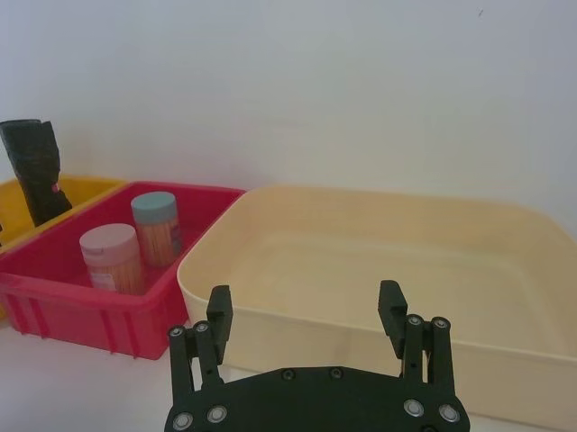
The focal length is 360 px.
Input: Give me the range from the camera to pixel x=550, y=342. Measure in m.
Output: 0.327m
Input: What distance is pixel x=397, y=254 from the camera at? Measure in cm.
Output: 46.0cm
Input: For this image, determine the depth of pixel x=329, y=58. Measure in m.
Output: 0.406m
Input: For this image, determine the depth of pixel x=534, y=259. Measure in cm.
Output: 40.0cm
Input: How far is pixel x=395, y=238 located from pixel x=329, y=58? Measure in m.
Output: 0.238m
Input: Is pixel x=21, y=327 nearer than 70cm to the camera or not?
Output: yes
